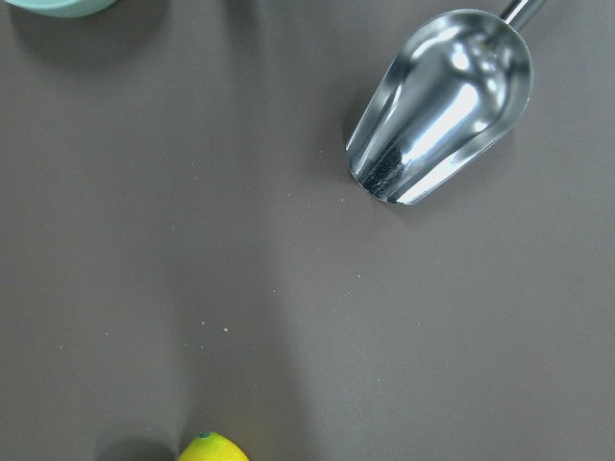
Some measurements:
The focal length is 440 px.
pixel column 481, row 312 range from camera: 14.3 in
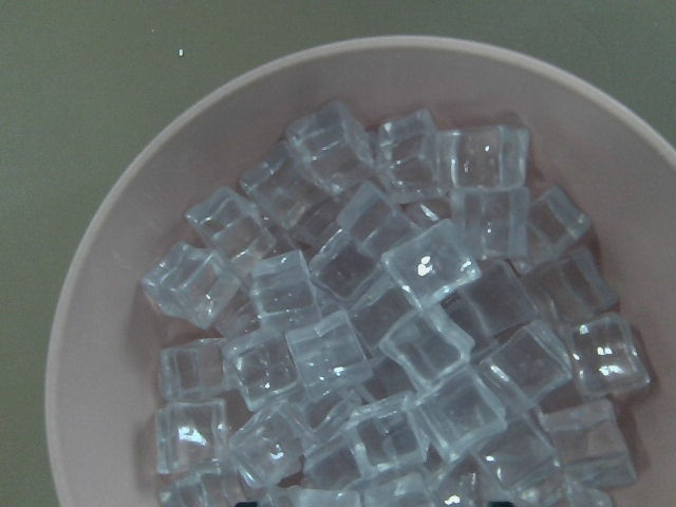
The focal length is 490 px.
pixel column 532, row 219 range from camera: 6.8 in
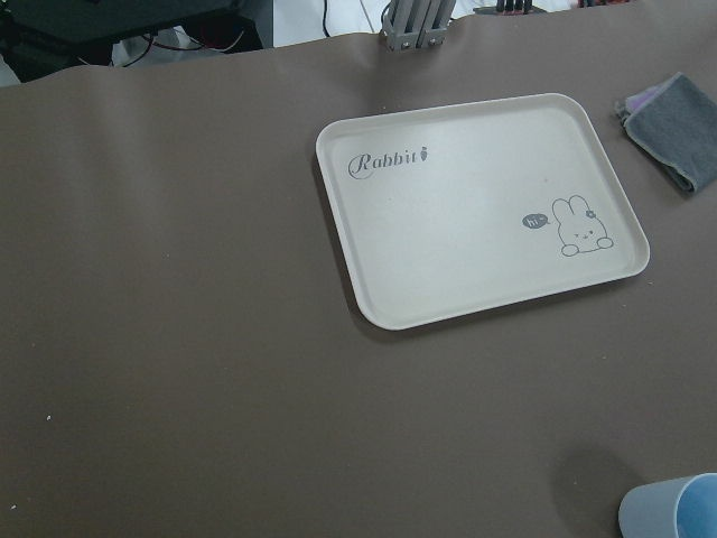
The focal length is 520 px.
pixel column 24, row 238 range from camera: 17.6 in
